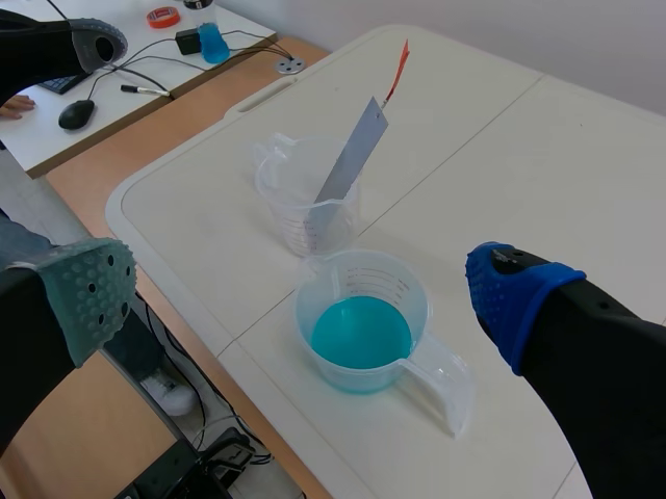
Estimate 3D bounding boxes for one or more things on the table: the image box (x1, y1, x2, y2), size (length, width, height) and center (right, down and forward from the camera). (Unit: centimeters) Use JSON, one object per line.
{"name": "clear plastic measuring cup", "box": [294, 250, 475, 437], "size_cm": [18.8, 9.1, 8.1], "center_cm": [2.3, 6.1, 31.0]}

